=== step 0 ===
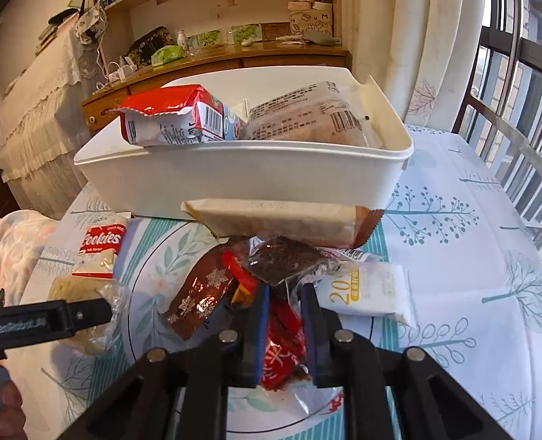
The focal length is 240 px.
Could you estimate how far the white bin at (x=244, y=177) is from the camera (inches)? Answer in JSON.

{"value_in": 6.3}

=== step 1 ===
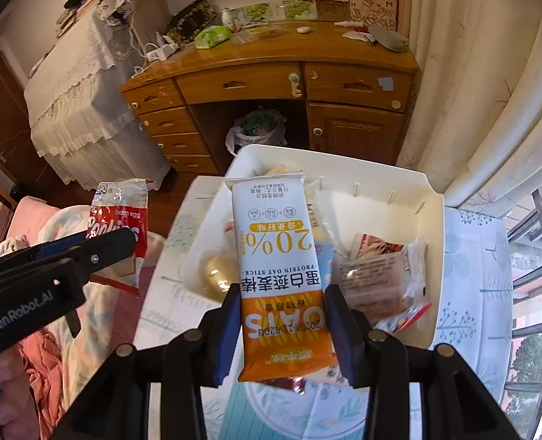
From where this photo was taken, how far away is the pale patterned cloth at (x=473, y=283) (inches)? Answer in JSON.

{"value_in": 10.7}

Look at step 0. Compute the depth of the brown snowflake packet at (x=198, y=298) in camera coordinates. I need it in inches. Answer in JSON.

{"value_in": 5.9}

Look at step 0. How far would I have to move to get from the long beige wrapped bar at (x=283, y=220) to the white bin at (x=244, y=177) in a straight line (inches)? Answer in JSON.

{"value_in": 1.6}

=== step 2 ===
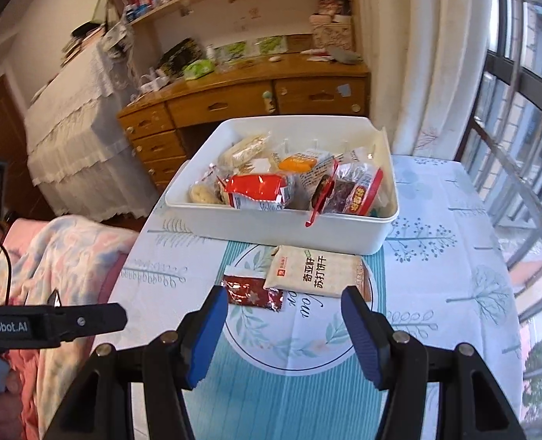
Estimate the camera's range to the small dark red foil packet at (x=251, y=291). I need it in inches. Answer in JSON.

{"value_in": 11.4}

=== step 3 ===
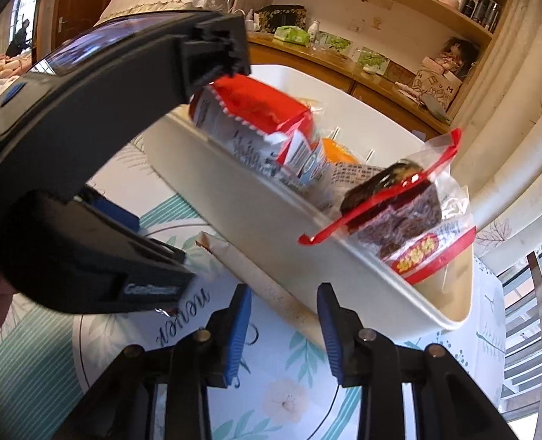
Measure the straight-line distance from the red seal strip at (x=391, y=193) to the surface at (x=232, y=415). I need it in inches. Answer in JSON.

{"value_in": 5.9}

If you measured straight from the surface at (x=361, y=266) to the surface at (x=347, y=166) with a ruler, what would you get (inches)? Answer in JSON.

{"value_in": 3.4}

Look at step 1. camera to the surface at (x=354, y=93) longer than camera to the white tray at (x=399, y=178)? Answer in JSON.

{"value": true}

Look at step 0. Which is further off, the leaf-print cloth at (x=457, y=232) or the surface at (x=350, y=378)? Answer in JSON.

{"value": "leaf-print cloth at (x=457, y=232)"}

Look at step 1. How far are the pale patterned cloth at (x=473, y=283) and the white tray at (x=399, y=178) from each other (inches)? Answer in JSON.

{"value_in": 8.6}

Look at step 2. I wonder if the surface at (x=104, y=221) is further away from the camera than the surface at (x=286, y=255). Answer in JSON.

{"value": true}

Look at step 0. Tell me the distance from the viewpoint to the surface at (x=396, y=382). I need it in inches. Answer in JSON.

{"value_in": 2.3}

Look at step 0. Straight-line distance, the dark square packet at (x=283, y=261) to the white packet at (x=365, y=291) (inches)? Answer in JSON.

{"value_in": 2.2}

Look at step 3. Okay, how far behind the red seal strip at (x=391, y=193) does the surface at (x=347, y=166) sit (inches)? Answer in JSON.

{"value_in": 3.5}

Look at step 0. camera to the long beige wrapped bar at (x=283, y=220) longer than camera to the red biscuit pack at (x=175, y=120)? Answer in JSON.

{"value": true}

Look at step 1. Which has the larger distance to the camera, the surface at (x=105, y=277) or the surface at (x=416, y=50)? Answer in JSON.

{"value": "surface at (x=416, y=50)"}

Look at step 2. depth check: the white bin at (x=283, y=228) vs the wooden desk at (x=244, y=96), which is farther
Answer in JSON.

{"value": "wooden desk"}

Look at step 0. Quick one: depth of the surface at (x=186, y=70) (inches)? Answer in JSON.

{"value_in": 27.0}

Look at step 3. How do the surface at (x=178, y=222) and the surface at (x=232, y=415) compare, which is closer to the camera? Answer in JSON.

{"value": "surface at (x=232, y=415)"}

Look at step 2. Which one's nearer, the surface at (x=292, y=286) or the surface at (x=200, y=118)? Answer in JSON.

{"value": "surface at (x=292, y=286)"}

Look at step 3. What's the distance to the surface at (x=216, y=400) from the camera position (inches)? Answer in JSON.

{"value_in": 4.5}

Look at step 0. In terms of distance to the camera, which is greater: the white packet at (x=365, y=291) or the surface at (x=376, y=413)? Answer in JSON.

{"value": "white packet at (x=365, y=291)"}

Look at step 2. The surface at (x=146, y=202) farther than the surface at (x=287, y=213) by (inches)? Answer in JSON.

{"value_in": 44.0}

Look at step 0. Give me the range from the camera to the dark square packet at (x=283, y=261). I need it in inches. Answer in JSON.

{"value_in": 5.4}

